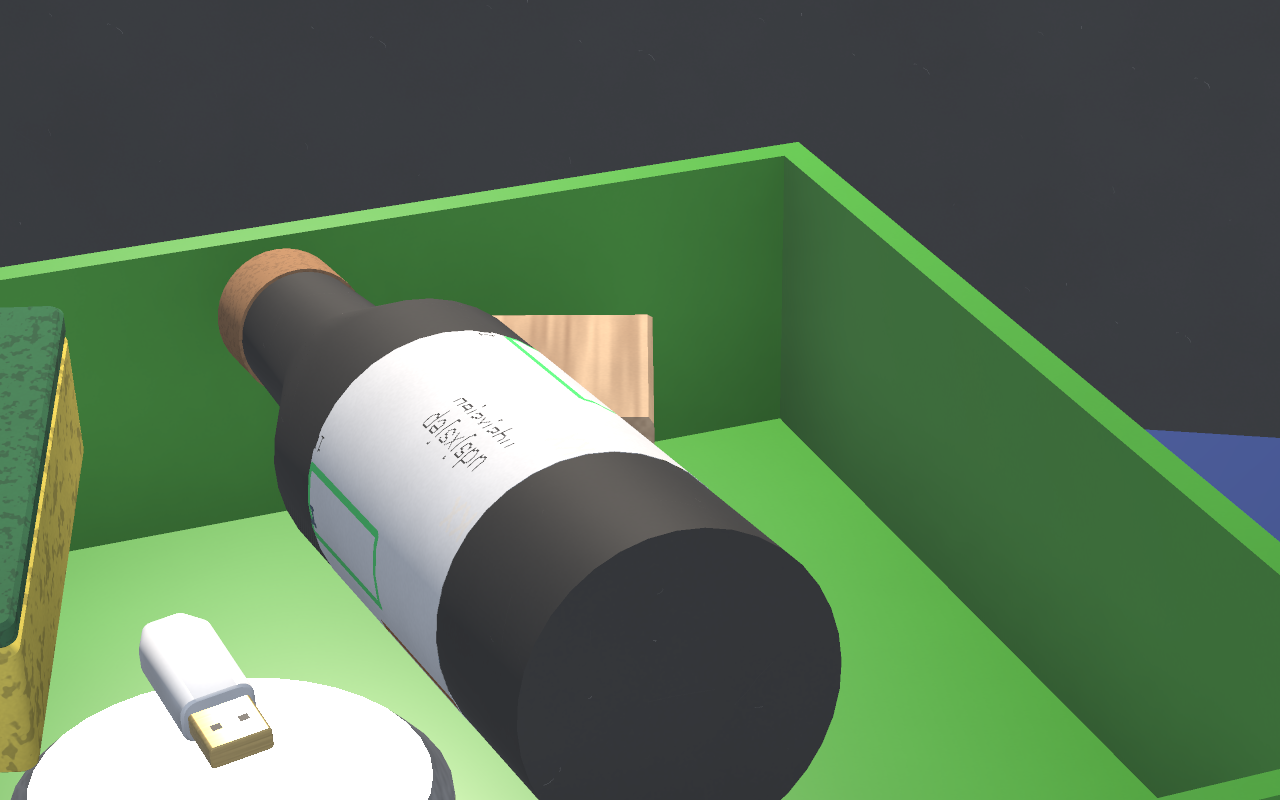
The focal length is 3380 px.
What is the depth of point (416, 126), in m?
1.115
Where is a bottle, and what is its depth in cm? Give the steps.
Pixel: (535, 547)
Edge pixels: (411, 655), (611, 410)
Span in the image = √((611 − 411)² + (655 − 410)²) = 316 px
Actual span ≈ 5.8 cm
Depth = focal length × actual span ÷ span in the image = 3380 × 5.8 ÷ 316 = 62.0 cm
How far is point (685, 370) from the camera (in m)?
0.843
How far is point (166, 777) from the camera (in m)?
0.645
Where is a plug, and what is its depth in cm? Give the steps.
Pixel: (203, 689)
Edge pixels: (169, 711), (238, 667)
Span in the image = √((238 − 169)² + (711 − 667)²) = 82 px
Actual span ≈ 1.6 cm
Depth = focal length × actual span ÷ span in the image = 3380 × 1.6 ÷ 82 = 66.0 cm
